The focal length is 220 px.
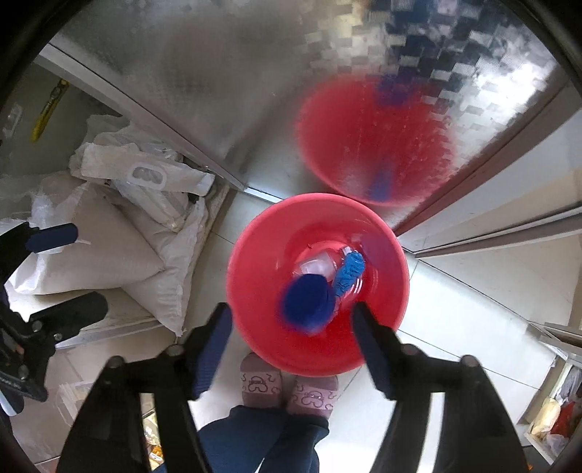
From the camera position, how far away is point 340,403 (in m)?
0.419

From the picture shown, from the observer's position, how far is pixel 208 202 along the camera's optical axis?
409 mm

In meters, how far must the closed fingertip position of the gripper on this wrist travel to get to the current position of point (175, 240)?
0.380

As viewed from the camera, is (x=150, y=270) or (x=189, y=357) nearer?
(x=189, y=357)

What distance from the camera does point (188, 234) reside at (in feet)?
1.379

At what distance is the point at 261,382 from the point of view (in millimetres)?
402

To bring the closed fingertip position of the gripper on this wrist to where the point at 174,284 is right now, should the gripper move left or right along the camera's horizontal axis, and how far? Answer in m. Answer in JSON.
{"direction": "left", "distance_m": 0.244}

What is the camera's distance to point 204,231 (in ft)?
1.482

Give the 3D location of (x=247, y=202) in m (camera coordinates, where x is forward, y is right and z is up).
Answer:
(0.472, -0.100, 0.098)

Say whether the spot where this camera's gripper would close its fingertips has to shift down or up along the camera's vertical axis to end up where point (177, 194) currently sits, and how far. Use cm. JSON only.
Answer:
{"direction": "up", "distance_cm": 13.1}

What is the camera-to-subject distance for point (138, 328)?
1.153 feet

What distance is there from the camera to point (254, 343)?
0.260 metres

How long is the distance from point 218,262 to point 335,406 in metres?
0.441

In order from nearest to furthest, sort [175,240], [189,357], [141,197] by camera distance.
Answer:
[189,357] < [141,197] < [175,240]

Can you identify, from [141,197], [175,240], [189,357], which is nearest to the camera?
[189,357]

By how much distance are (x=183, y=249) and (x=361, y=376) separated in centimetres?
47.6

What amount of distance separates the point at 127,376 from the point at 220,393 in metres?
0.612

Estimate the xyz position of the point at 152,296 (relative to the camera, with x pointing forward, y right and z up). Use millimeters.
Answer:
(383, -287, -101)

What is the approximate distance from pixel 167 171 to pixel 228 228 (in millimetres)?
200

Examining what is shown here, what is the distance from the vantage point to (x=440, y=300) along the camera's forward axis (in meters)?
0.400

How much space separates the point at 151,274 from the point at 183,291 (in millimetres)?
78

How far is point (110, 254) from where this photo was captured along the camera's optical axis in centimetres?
28.9

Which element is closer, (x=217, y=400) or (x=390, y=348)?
(x=390, y=348)

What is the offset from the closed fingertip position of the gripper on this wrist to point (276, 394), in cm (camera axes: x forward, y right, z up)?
(26.9, -3.6, -27.7)

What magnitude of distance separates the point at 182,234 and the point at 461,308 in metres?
0.636

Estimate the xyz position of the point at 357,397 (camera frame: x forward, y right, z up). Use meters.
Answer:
(0.413, 0.149, -0.349)

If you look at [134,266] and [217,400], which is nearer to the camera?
[134,266]
